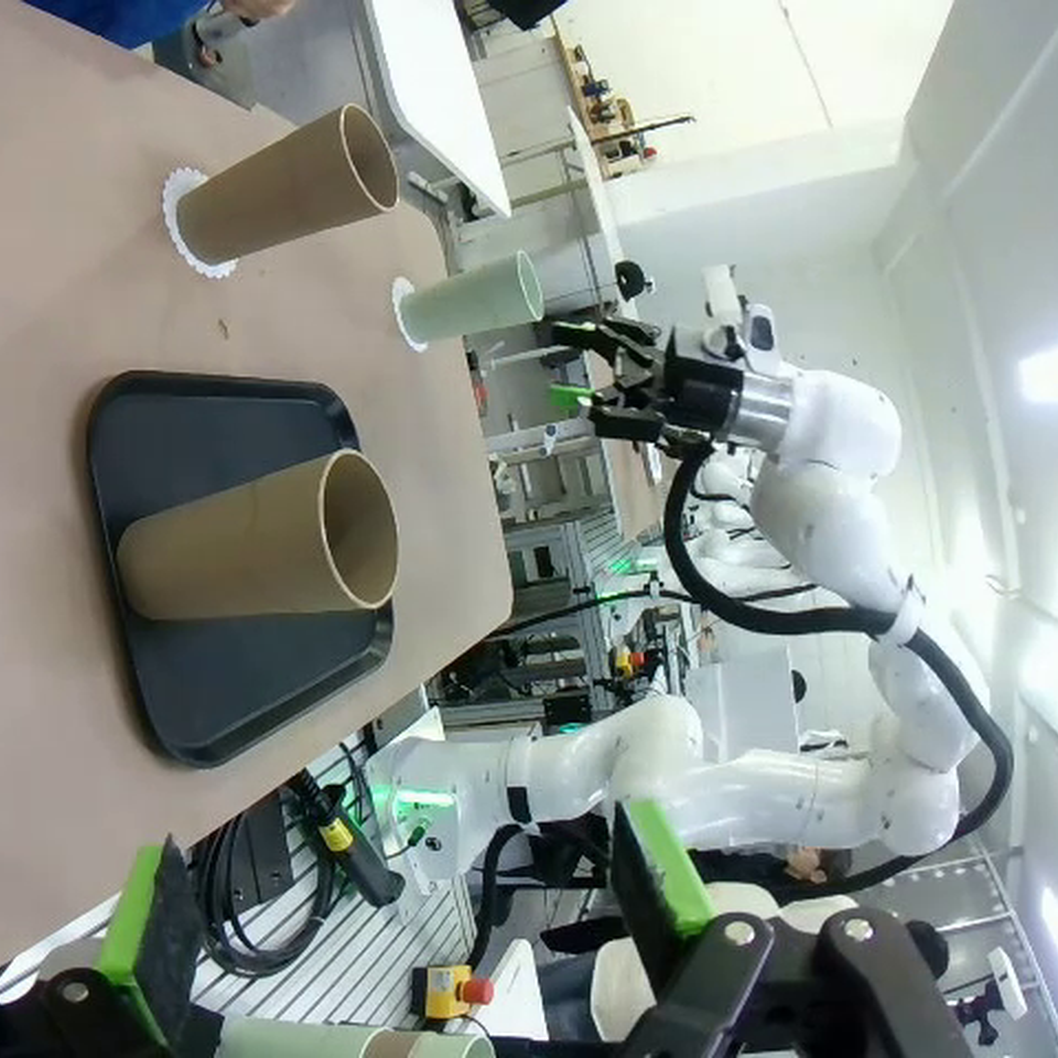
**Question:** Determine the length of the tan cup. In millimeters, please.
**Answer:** Roughly 168mm at its longest.

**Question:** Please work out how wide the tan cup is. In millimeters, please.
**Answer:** About 74mm across.

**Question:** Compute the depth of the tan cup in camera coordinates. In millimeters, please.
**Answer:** That's 413mm.

